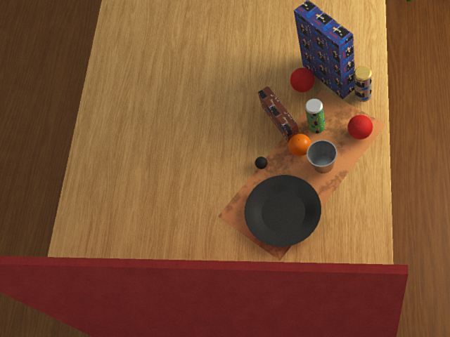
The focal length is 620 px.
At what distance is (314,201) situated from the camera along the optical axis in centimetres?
187.2

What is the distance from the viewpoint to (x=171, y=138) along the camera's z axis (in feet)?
6.87

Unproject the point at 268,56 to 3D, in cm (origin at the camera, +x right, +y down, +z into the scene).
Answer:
(15.2, -38.8, 215.7)

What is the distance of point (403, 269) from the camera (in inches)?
50.18

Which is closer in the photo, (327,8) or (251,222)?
(251,222)

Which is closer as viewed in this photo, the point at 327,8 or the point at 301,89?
the point at 301,89

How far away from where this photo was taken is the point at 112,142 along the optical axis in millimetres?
2136

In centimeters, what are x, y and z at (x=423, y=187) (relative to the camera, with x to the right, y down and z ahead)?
(83.3, 8.1, 261.3)

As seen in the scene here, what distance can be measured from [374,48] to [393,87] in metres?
0.81

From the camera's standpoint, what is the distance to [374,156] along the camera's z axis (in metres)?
1.91

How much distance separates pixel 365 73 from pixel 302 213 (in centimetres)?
46.7

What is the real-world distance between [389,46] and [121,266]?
6.587ft

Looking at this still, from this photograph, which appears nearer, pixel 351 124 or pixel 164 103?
pixel 351 124

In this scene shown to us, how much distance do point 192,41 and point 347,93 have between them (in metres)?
0.61

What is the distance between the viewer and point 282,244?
1830 millimetres

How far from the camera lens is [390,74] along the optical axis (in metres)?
2.88

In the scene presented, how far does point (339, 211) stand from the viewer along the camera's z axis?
186.1cm
